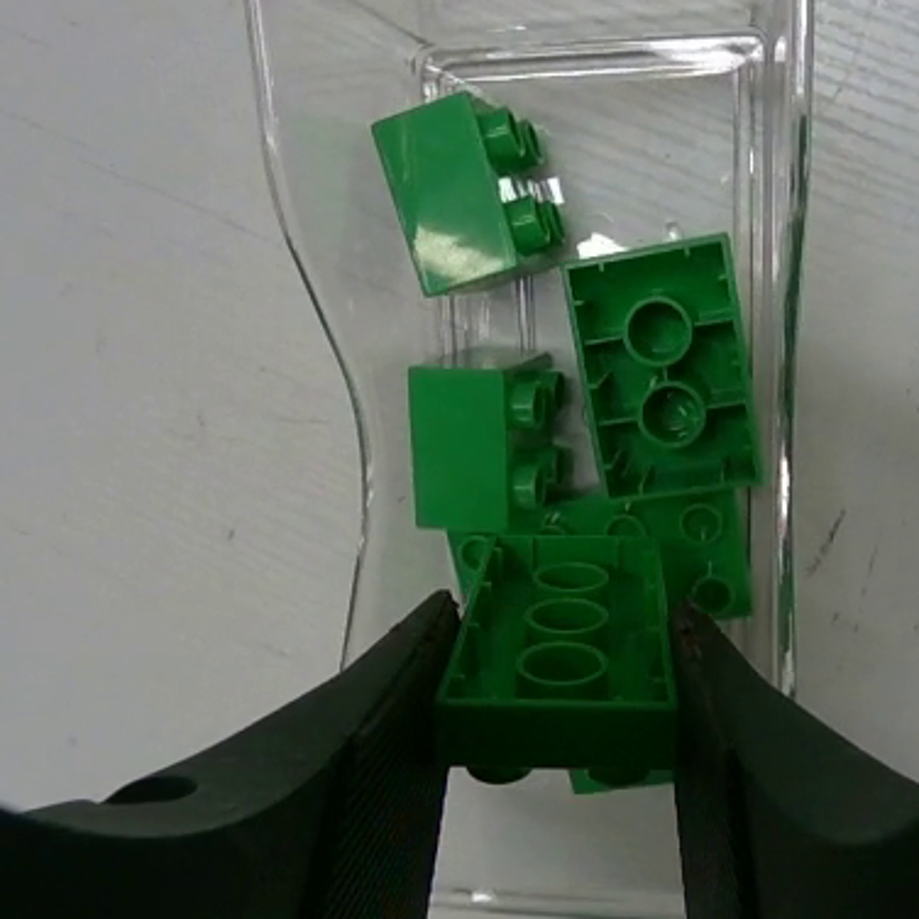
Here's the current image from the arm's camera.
(1) What's the approach-axis offset to the green lego seen at (448,152) from the fingertips?
a. 0.073 m
b. 0.037 m
Solution: a
(2) The green lego seen at (448,152), left or right of the fingertips, and how much?
a. left by 0.022 m
b. right by 0.022 m
Solution: a
